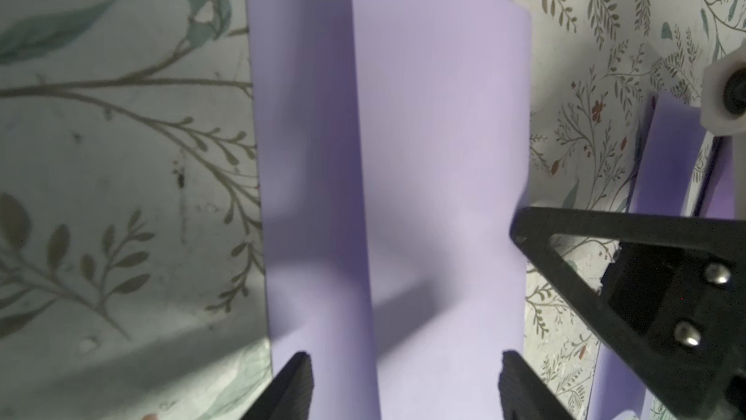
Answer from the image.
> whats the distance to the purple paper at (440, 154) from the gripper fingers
around 67 mm
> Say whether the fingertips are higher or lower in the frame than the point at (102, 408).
higher
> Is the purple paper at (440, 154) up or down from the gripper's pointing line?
up
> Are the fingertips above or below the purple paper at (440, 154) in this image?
below
